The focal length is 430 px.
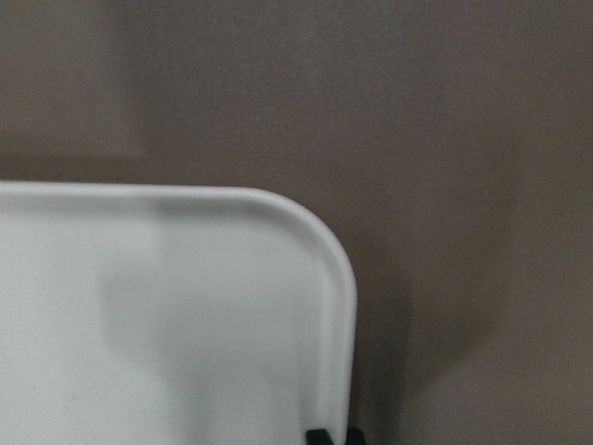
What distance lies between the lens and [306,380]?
146 mm

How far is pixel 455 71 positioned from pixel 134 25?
0.092m

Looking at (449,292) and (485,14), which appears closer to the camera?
(485,14)

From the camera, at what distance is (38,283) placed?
140mm

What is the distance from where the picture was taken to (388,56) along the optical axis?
122mm

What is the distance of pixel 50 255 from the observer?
13.8 centimetres

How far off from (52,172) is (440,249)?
0.123 metres

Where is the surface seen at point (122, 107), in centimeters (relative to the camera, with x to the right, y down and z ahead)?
(-5.1, -3.4, 12.6)

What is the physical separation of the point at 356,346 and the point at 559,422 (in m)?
0.079

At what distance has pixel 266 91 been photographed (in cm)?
12.5

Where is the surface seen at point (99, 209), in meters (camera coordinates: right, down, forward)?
(-0.062, -0.004, 0.134)

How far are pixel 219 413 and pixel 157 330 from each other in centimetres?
3.6

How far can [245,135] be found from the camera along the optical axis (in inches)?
5.03

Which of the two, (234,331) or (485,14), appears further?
(234,331)

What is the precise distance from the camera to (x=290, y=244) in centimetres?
13.6

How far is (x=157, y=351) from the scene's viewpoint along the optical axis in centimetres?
14.4

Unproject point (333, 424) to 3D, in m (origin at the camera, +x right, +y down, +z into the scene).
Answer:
(0.012, 0.071, 0.149)

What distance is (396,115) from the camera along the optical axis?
12.6cm

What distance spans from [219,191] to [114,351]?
0.219 feet

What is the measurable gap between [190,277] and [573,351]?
0.131 m

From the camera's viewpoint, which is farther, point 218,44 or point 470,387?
point 470,387
